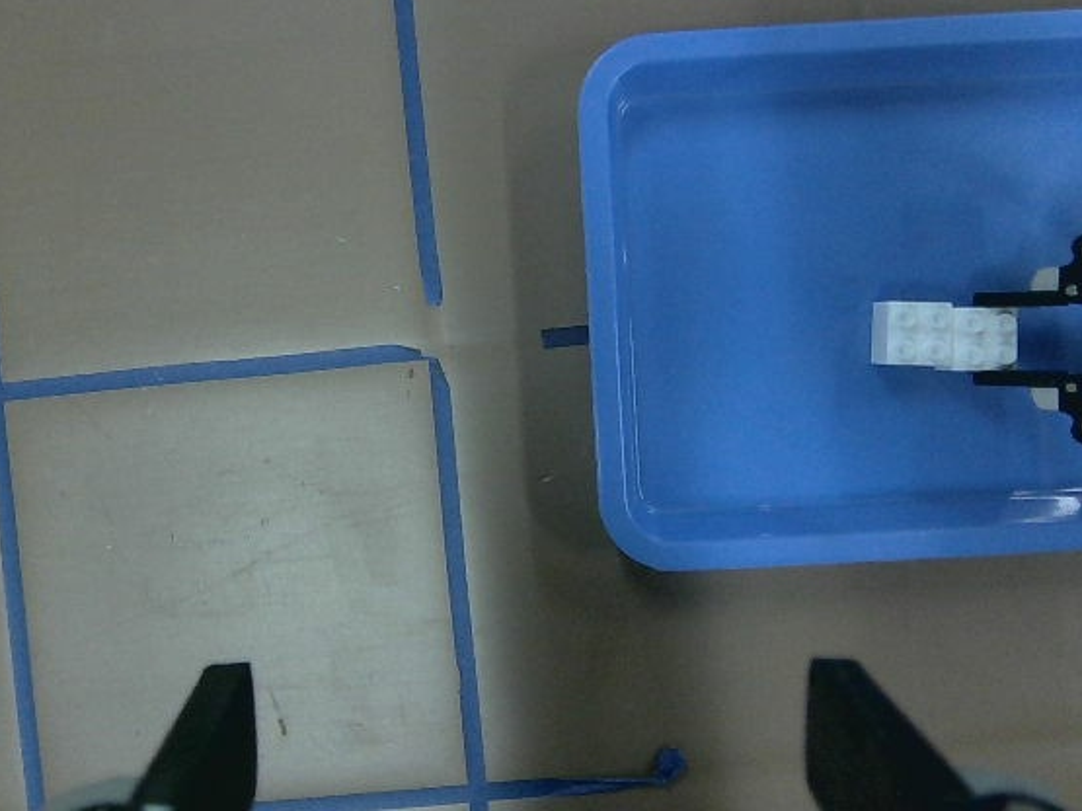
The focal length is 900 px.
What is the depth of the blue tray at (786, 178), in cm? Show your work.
Actual size ~ 26.3 cm
Edge pixels: (829, 27), (856, 560)
Apparent size = sqrt((856 - 829)**2 + (560 - 27)**2) = 534 px
Depth = focal length * actual size / apparent size = 900 * 26.3 / 534 = 44.3 cm
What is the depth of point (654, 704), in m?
0.484
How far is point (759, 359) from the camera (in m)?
0.476
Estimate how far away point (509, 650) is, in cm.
48.5
